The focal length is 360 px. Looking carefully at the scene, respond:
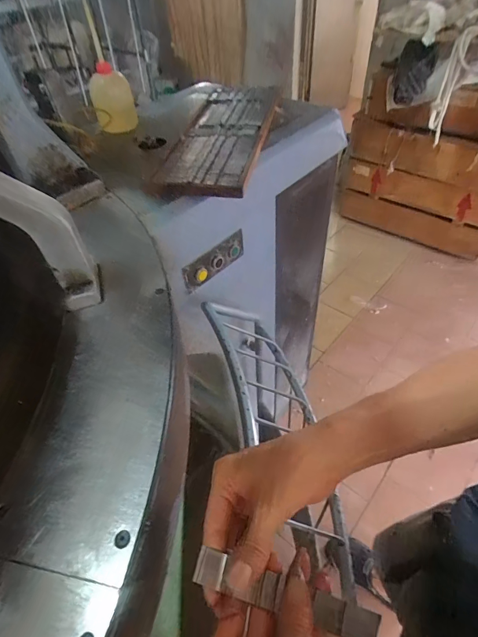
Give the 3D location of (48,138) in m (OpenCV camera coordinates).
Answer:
(-0.291, -0.276, 0.554)

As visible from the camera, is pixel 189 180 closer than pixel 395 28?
Yes

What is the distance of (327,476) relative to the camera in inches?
11.37

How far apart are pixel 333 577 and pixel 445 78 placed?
215.8 centimetres

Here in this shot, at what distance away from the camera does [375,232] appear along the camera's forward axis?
8.262 feet

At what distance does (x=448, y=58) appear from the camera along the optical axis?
169.9cm

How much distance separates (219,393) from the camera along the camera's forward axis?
1.200 meters

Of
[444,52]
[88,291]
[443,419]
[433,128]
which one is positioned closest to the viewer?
[443,419]

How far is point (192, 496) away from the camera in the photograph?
3.967 ft

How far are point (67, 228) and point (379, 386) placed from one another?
5.464 feet

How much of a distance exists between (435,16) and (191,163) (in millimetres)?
1739

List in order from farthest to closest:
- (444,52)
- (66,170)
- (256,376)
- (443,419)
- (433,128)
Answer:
1. (433,128)
2. (444,52)
3. (256,376)
4. (66,170)
5. (443,419)

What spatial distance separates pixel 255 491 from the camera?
0.274m

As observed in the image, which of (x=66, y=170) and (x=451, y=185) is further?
(x=451, y=185)

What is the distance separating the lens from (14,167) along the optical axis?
1.758 ft

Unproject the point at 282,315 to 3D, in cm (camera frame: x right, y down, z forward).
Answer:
(13.8, -0.8, 116.0)

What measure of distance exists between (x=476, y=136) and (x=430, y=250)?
0.684 m

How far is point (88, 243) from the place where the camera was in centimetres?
48.9

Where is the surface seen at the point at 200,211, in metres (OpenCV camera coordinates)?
(-0.087, -0.243, 0.822)

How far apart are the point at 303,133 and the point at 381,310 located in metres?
1.492

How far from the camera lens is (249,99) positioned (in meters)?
0.827

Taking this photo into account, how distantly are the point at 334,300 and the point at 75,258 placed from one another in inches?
73.24

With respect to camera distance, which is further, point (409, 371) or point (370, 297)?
point (370, 297)
